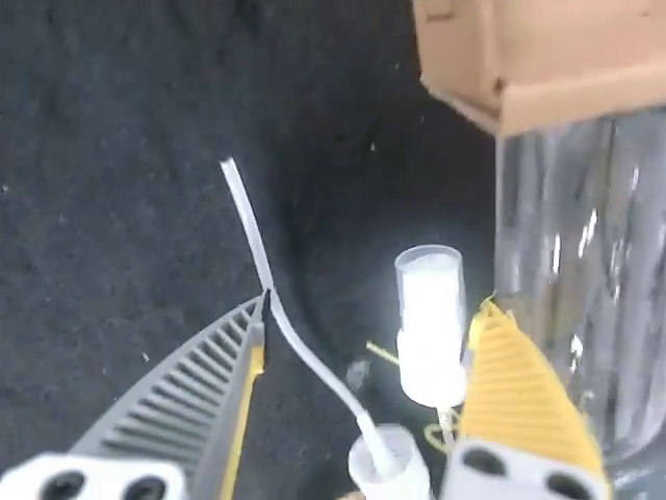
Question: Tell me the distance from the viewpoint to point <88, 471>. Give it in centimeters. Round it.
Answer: Maybe 7 cm.

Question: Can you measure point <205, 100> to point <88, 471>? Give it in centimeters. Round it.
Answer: That's roughly 9 cm.

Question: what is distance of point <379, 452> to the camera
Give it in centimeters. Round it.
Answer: I'd estimate 15 cm.

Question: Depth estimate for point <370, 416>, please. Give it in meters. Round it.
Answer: Approximately 0.16 m.

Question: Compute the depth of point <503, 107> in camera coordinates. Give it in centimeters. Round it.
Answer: 7 cm from the camera.

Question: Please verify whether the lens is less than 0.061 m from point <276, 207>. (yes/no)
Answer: No.

